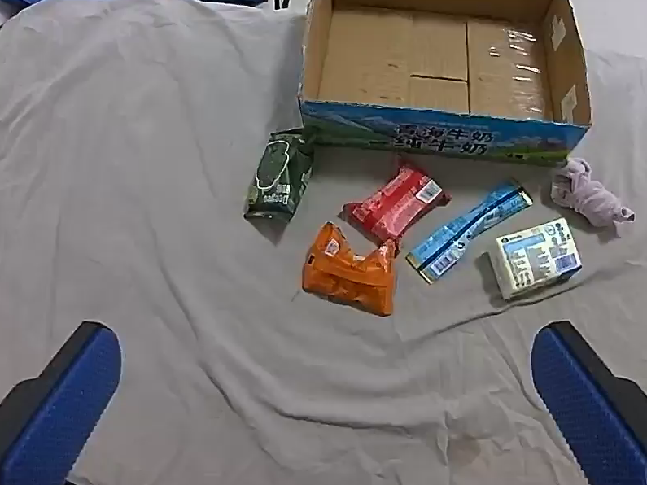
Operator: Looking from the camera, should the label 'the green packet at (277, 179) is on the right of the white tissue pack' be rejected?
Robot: yes
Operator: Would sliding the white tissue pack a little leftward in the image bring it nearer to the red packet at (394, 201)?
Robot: yes
